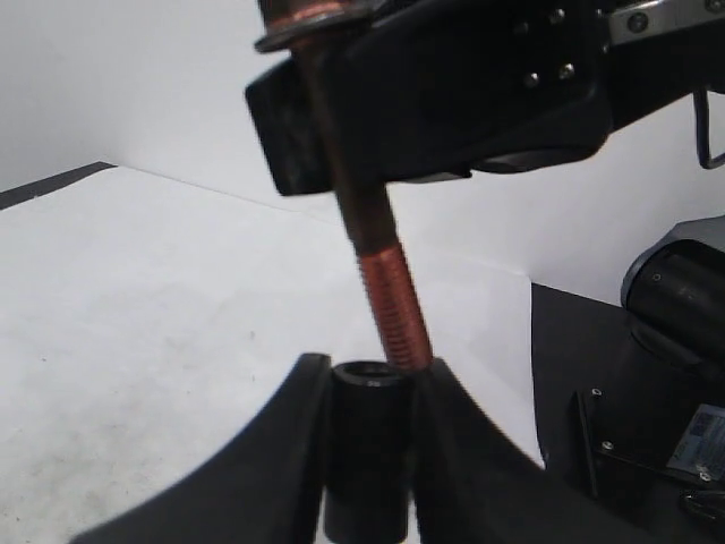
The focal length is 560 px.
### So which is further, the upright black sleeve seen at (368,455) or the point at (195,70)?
The point at (195,70)

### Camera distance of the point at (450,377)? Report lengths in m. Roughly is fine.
0.10m

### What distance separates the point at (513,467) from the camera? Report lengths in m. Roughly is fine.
0.08m

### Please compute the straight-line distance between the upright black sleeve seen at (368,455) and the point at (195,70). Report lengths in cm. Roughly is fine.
70cm

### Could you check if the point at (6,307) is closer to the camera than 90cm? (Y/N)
Y

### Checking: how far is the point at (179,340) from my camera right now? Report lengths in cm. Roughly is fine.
47cm

